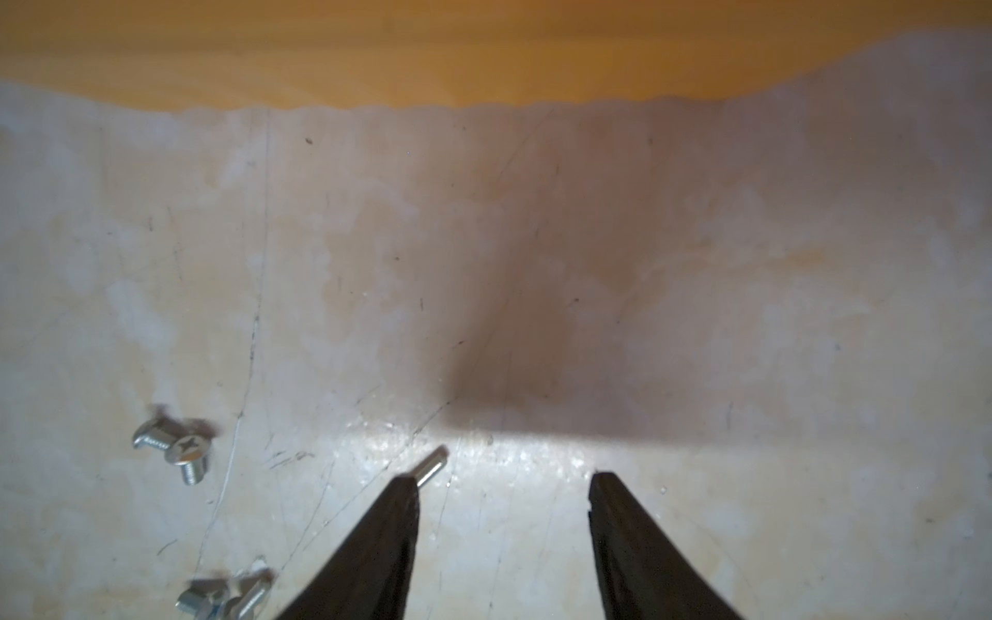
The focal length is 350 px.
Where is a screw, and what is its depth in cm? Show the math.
Pixel: (187, 453)
Edges: (178, 439), (205, 471)
Size in the image = sqrt((205 - 178)^2 + (471 - 439)^2) = 42 px
Actual size: about 1.4 cm
Distance = focal length * actual size / size in the image = 350 * 1.4 / 42 = 11.7 cm
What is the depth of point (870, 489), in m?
0.119
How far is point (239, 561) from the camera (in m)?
0.131
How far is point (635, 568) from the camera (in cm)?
7.3
